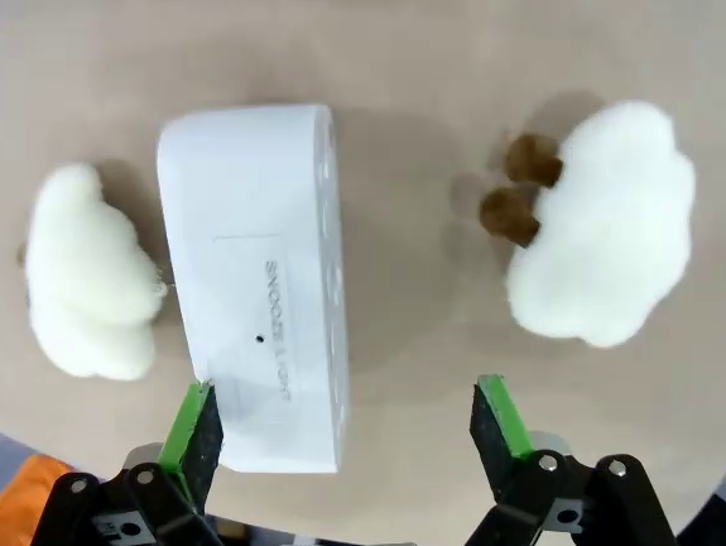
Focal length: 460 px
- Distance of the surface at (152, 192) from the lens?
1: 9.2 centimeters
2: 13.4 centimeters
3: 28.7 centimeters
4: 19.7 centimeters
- 4
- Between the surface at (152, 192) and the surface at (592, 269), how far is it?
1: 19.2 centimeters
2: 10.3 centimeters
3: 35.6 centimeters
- 1
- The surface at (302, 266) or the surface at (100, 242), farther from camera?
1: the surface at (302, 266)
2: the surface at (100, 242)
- 2
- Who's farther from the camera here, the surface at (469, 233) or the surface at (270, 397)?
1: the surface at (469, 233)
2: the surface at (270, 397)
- 1
